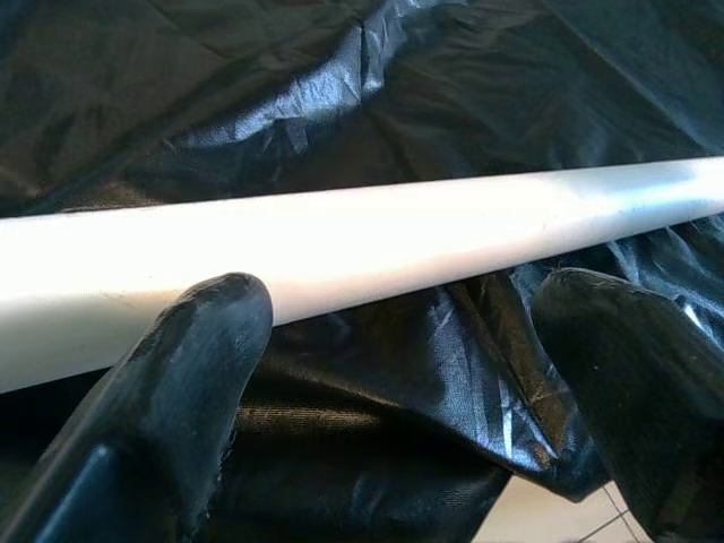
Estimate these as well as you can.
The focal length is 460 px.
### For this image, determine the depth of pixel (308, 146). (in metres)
0.173

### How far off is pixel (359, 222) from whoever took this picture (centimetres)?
12.8

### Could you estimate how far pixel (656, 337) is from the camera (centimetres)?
6.7

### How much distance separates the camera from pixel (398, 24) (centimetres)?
24.4

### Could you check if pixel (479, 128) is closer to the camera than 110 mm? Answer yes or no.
no

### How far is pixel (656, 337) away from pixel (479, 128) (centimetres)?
16.2

